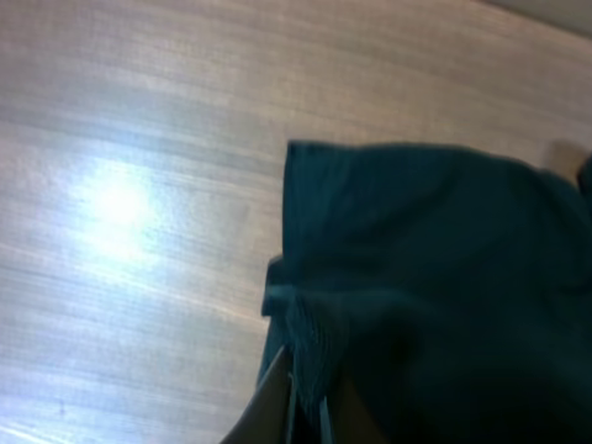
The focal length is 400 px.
How far from the spot at (253,223) is the fabric seen at (474,284)?

I'd say 207mm.

What's the z-distance of the fabric seen at (474,284) from the camera?

It's 354mm away.

Report the depth value at the spot at (135,394).

Roughly 338mm from the viewpoint.

